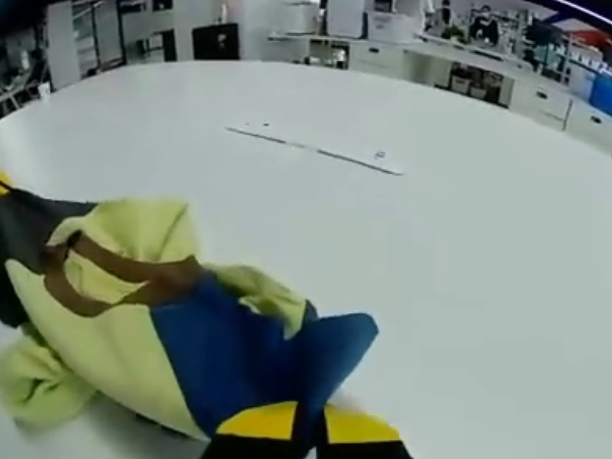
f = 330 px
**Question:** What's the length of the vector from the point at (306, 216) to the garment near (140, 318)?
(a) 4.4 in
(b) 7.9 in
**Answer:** b

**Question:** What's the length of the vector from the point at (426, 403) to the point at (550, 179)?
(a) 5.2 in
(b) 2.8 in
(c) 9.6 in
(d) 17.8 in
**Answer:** d

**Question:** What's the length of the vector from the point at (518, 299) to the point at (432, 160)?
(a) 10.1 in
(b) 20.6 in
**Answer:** a

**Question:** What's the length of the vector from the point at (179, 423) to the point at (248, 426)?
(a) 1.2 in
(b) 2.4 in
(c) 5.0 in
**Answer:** b

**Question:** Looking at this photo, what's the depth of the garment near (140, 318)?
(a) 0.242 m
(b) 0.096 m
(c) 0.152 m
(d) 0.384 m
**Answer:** c

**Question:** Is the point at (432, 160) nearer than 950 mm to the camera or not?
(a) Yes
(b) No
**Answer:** a

